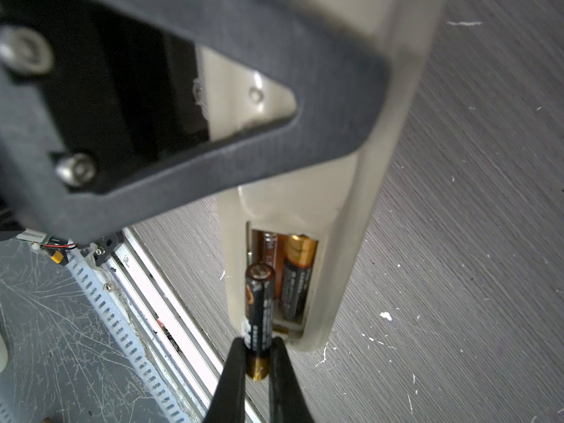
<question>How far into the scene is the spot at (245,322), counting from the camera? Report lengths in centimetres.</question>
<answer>roughly 8.1 centimeters</answer>
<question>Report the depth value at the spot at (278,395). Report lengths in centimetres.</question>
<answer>roughly 6.4 centimeters</answer>
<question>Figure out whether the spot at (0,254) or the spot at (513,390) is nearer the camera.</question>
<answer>the spot at (513,390)</answer>
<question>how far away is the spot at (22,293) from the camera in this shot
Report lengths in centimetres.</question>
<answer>roughly 34.1 centimeters</answer>
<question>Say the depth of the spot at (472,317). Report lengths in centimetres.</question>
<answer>roughly 23.1 centimeters</answer>
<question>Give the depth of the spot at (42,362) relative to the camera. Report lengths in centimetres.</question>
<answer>roughly 35.3 centimeters</answer>
